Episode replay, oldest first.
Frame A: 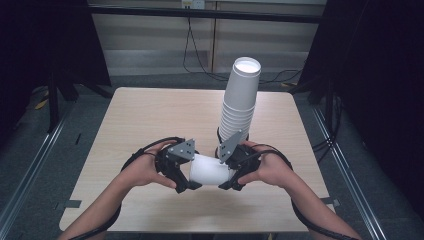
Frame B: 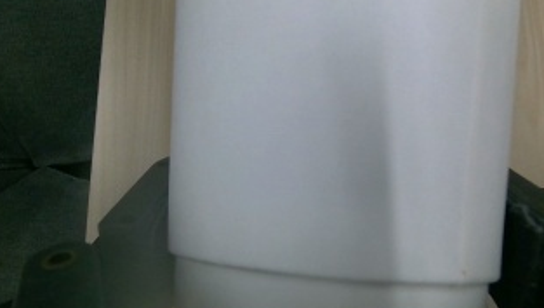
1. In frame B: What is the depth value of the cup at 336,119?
2.5 in
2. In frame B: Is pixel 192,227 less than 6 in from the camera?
Yes
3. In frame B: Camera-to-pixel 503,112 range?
2.7 in
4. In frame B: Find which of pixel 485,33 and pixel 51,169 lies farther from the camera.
Pixel 51,169
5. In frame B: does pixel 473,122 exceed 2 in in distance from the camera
Yes
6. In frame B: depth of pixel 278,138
2.5 in
